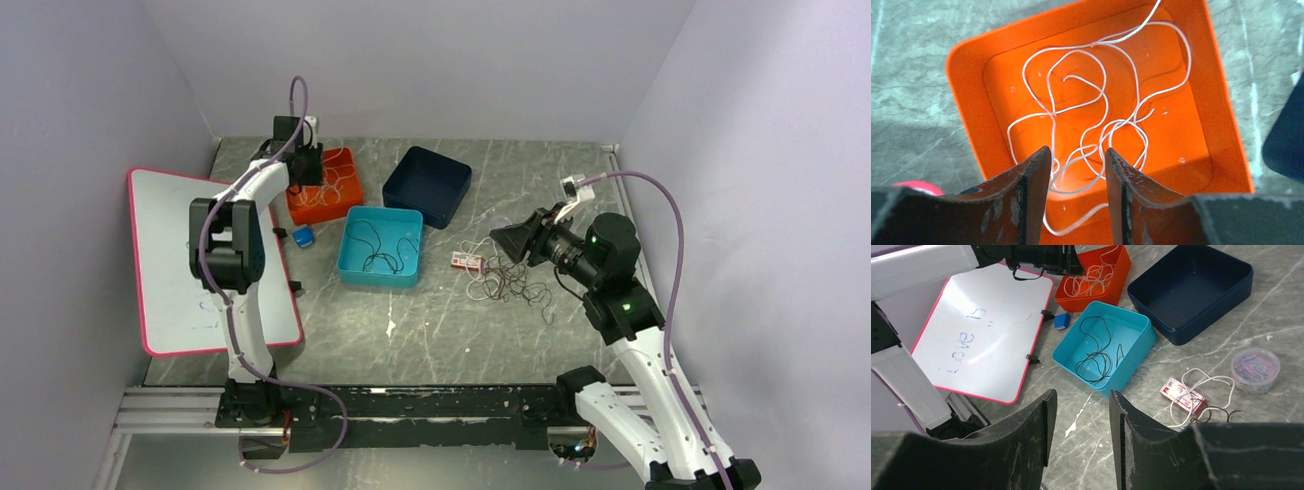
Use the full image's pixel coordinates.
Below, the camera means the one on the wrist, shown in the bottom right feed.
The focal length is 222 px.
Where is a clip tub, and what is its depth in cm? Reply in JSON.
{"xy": [1255, 367], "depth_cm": 33.3}
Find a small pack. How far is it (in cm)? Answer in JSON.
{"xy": [1182, 393], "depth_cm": 39.2}
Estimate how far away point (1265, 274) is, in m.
0.43
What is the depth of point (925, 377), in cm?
43.8
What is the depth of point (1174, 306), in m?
0.50
